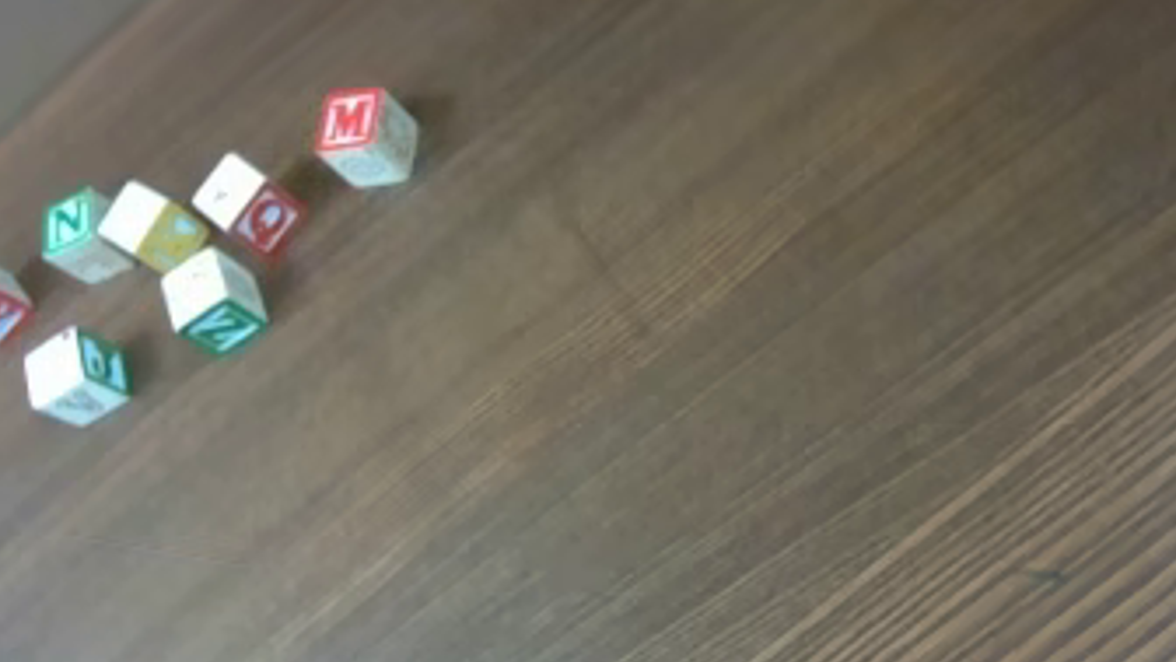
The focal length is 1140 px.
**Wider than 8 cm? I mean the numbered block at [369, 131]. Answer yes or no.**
no

